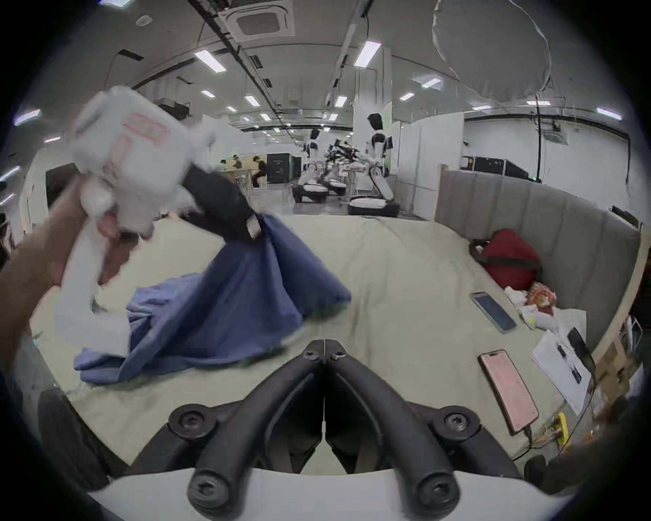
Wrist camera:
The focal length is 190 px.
Query: Is the spot at (173, 245) nearer to the point the photo was taken from than the spot at (333, 157)? Return JSON.
Result: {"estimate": true}
Query: Can you estimate how far the spot at (353, 178) is from the spot at (330, 327), in centimetres? Return JSON.
Result: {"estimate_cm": 394.9}
Query: Which is further into the scene, the spot at (330, 327) or the spot at (353, 178)? Return JSON.
Result: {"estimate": "spot at (353, 178)"}
Query: If you measured from the camera, would the spot at (467, 250) or the spot at (371, 163) be closer? Return JSON.
Result: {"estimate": "spot at (467, 250)"}
Query: Is the spot at (356, 298) less than 20 cm from the camera? Return JSON.
Result: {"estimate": false}
